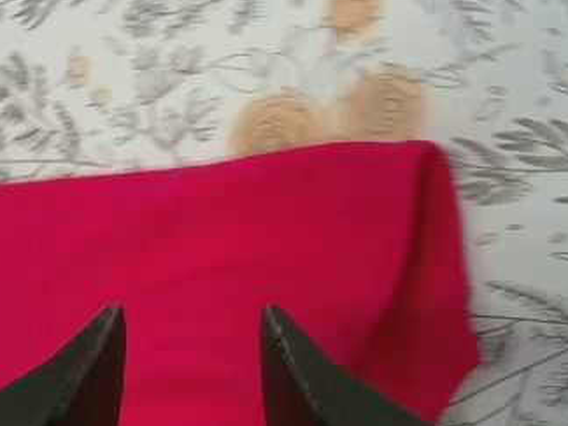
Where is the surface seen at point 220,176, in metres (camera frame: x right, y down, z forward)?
(-0.025, -0.014, 0.261)

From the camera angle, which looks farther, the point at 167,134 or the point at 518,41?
the point at 167,134

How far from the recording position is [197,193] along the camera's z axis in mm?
264

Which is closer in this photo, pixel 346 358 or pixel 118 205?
pixel 346 358

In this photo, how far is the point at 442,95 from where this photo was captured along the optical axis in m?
0.231

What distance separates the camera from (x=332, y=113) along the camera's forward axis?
24.7cm

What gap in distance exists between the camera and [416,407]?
22.3 centimetres

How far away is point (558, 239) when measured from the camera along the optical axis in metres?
0.213

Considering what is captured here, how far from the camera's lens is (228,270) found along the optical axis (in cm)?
25.3

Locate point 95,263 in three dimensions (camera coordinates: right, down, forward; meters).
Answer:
(-0.080, 0.021, 0.284)

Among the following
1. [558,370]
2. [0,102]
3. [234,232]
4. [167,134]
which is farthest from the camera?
[0,102]

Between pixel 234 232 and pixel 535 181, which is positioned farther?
pixel 234 232

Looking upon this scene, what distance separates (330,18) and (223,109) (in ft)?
0.171

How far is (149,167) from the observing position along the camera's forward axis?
0.281m

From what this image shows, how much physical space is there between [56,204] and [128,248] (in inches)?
1.87

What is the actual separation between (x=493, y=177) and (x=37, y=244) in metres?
0.194

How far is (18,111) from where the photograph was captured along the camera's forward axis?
0.318 m

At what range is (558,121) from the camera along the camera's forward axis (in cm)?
21.5

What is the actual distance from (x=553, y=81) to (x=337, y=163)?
69mm

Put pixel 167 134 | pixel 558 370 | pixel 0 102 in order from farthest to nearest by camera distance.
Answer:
1. pixel 0 102
2. pixel 167 134
3. pixel 558 370

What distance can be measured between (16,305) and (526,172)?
0.220 meters

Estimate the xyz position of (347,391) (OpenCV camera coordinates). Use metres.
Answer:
(0.009, 0.025, 0.097)

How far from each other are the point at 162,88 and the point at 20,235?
0.321 feet
